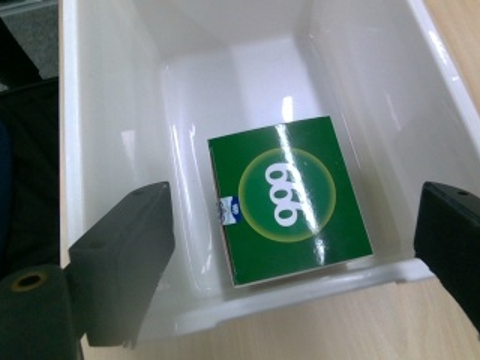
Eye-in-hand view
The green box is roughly 7.2 centimeters across.
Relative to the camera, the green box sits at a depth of 17.4 centimeters.
